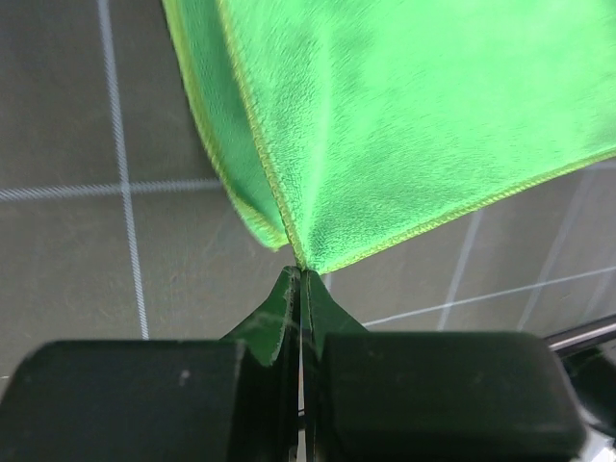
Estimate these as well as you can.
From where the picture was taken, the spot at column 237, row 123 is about 16.3 cm away.
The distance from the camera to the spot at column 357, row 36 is 16.1 cm.
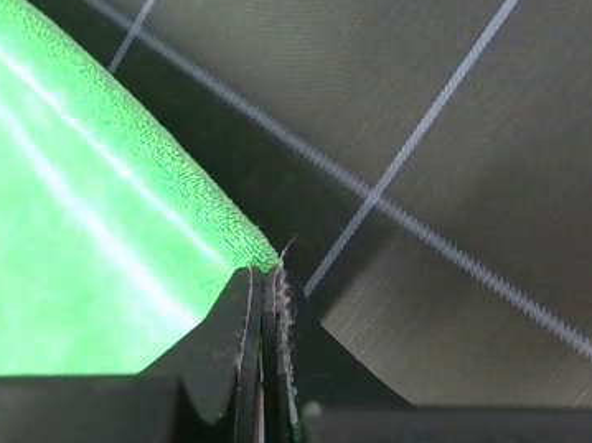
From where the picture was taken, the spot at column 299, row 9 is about 20.8 cm away.
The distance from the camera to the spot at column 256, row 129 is 21.4 cm.
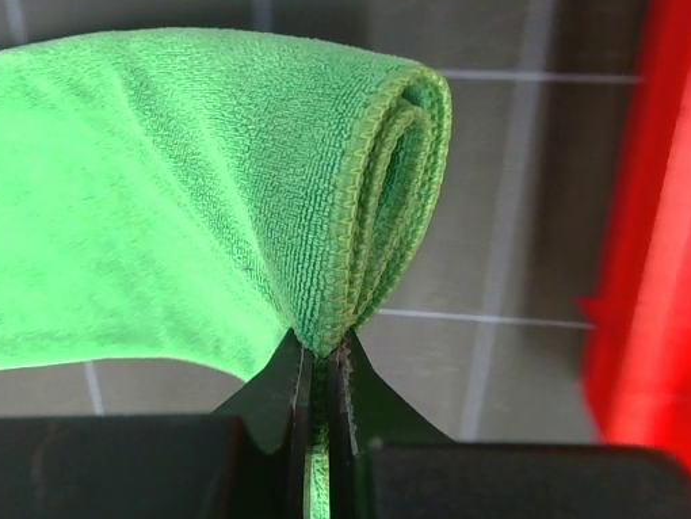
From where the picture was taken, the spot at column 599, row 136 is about 21.4 cm away.
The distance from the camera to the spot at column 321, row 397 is 9.9 cm.
